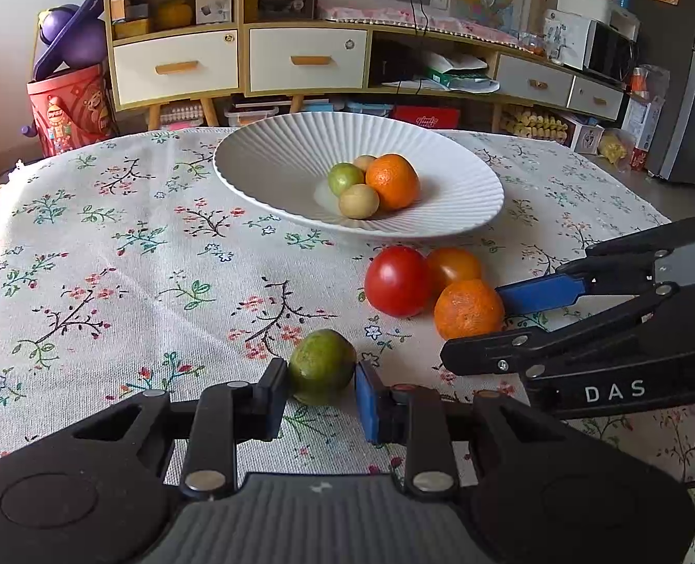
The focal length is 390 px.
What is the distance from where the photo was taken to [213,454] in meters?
0.068

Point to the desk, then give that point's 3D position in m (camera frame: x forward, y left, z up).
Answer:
(73, 288), at (0.185, 0.159, -0.004)

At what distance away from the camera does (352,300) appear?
0.208 meters

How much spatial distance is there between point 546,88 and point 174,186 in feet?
5.224

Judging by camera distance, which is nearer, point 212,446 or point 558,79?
point 212,446

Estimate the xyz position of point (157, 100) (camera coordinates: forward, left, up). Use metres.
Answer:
(0.906, 0.529, 0.517)

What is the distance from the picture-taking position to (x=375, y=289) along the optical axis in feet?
0.632

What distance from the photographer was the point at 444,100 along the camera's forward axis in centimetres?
130.1

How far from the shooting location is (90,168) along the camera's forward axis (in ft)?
0.914

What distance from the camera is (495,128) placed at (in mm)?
1411

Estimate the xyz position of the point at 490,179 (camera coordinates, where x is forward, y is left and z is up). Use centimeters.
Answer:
(26.8, -10.8, 7.6)

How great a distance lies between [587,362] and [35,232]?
32.9 cm

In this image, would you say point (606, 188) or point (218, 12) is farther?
point (218, 12)

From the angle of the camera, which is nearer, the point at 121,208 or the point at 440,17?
the point at 121,208

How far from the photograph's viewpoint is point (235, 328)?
182 millimetres

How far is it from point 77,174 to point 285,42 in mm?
881

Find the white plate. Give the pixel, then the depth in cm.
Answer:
(280, 154), 29.2 cm

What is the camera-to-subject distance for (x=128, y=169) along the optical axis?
0.290 m

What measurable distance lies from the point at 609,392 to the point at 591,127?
6.361 ft
